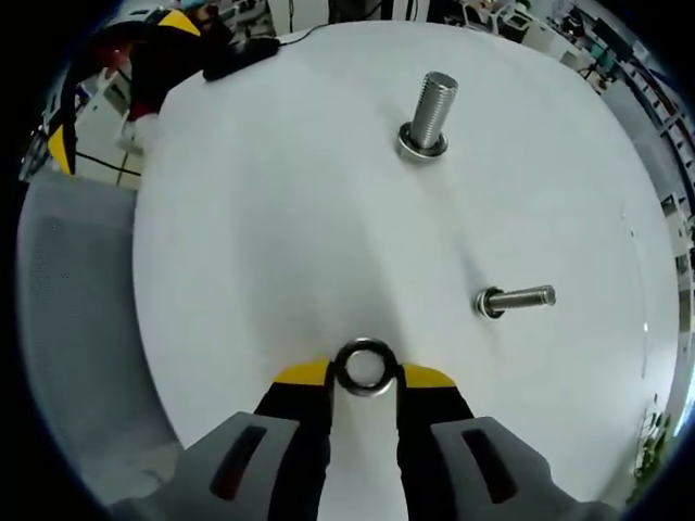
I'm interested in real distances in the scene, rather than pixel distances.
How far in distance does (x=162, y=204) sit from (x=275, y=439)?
20.5 centimetres

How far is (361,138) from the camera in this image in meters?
0.150

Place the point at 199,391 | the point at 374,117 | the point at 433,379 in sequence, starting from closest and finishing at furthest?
the point at 433,379
the point at 199,391
the point at 374,117

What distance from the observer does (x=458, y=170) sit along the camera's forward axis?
14.4 cm

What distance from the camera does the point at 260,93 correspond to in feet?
0.552

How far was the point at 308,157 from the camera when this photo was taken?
0.483 ft

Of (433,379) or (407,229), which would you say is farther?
(407,229)

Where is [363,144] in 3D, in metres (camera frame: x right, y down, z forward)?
(0.006, -0.087, 0.149)

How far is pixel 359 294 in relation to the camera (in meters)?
0.127

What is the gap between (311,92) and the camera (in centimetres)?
16.5

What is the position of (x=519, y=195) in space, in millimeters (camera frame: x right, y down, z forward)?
(128, -54, 140)

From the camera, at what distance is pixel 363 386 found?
11.5 cm

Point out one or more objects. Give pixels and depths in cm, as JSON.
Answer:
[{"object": "white table", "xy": [272, 238], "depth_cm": 13.5}, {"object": "large bolt", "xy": [427, 114], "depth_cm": 10.6}, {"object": "small bolt", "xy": [516, 300], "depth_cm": 9.1}, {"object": "washer", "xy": [365, 366], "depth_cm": 11.8}]

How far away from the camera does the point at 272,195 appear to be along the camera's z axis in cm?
14.1

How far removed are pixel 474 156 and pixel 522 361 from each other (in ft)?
0.505

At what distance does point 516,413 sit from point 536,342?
53 mm

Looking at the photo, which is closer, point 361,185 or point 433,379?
point 433,379

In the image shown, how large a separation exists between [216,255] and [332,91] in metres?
0.169
